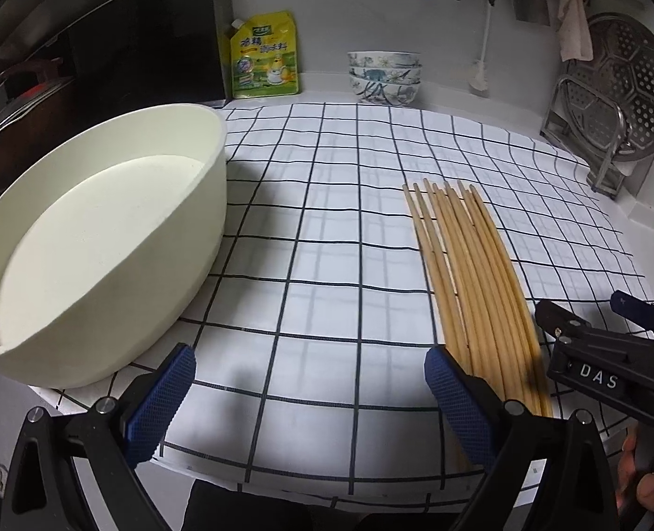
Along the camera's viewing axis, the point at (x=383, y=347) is 15.6 cm out.
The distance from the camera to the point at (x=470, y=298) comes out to 17.6 cm.
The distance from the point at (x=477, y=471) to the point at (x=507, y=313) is 10.7 cm.
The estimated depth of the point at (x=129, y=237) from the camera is 17.9 cm.
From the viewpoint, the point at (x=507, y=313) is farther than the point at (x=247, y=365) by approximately 2.3 cm.
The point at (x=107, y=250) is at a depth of 16.9 cm.
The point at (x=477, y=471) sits 10.4 cm from the camera.
